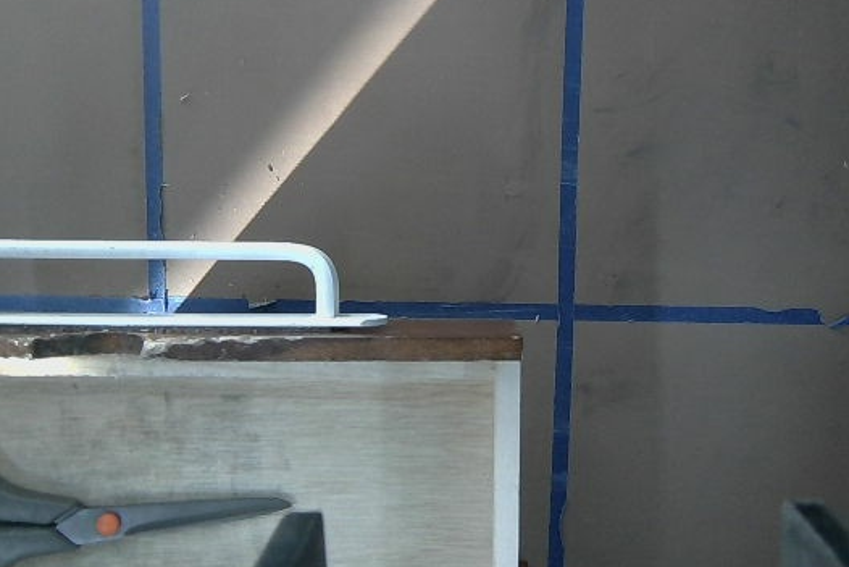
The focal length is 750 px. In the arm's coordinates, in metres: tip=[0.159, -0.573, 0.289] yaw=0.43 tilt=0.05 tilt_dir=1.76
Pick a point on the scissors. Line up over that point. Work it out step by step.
Scissors: pixel (21, 522)
Where the gripper would land: (522, 376)
Error right in the picture ≈ -0.221 m
Error up in the picture ≈ -0.068 m
Picture right, in the arm's axes = (cos(yaw), sin(yaw)) = (cos(0.43), sin(0.43)) = (0.909, 0.417)
Picture up, in the arm's axes = (-sin(yaw), cos(yaw)) = (-0.417, 0.909)
Move = error right · picture right + error up · picture up = -0.221 · (0.909, 0.417) + (-0.068) · (-0.417, 0.909) = (-0.173, -0.154) m
New position = tip + move = (0.159, -0.573) + (-0.173, -0.154) = (-0.014, -0.727) m
Length of the move = √((-0.173)² + (-0.154)²) = 0.232 m
Lined up to begin with (within 0.02 m)? 0.232 ≥ 0.02, so no
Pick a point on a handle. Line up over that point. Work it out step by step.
Handle: pixel (325, 315)
Where the gripper would land: (522, 376)
Error right in the picture ≈ -0.079 m
Error up in the picture ≈ 0.025 m
Picture right, in the arm's axes = (cos(yaw), sin(yaw)) = (cos(0.43), sin(0.43)) = (0.909, 0.417)
Picture up, in the arm's axes = (-sin(yaw), cos(yaw)) = (-0.417, 0.909)
Move = error right · picture right + error up · picture up = -0.079 · (0.909, 0.417) + 0.025 · (-0.417, 0.909) = (-0.082, -0.010) m
New position = tip + move = (0.159, -0.573) + (-0.082, -0.010) = (0.077, -0.583) m
Length of the move = √((-0.082)² + (-0.010)²) = 0.083 m
Lined up to begin with (within 0.02 m)? 0.083 ≥ 0.02, so no
